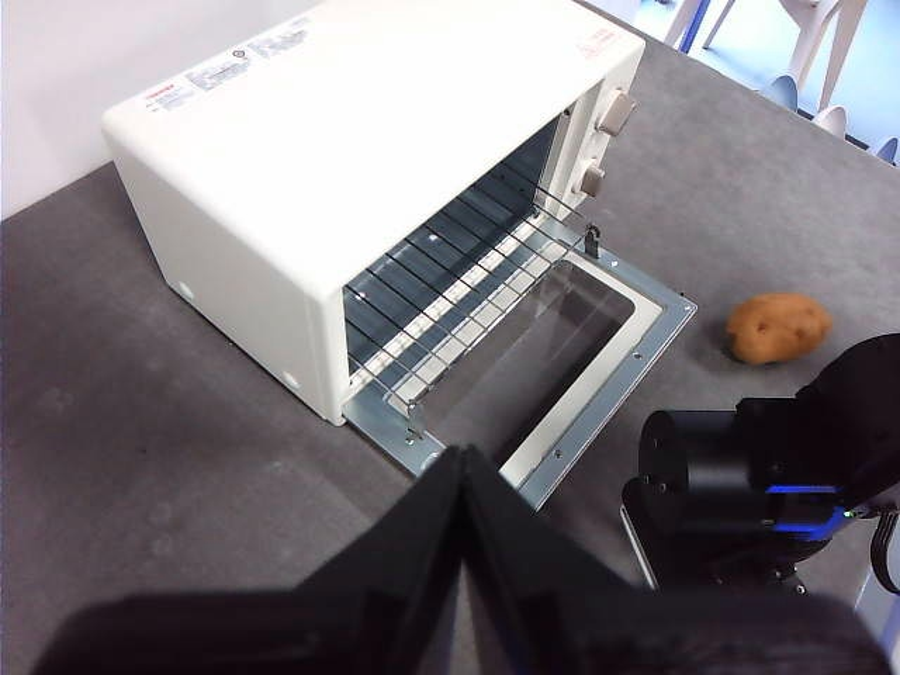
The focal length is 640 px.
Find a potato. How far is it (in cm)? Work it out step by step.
Location: (775, 325)
Endpoints: (727, 333), (831, 320)
Size in pixels = √((831 - 727)² + (333 - 320)²) = 105 px
True size ≈ 9.0 cm
Distance from the camera = focal length · true size / size in pixels = 640 · 9.0 / 105 = 54.9 cm
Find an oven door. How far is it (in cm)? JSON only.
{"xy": [563, 352], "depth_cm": 59.1}
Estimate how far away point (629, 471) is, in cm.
53.3
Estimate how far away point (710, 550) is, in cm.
35.3
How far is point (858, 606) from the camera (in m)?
0.49
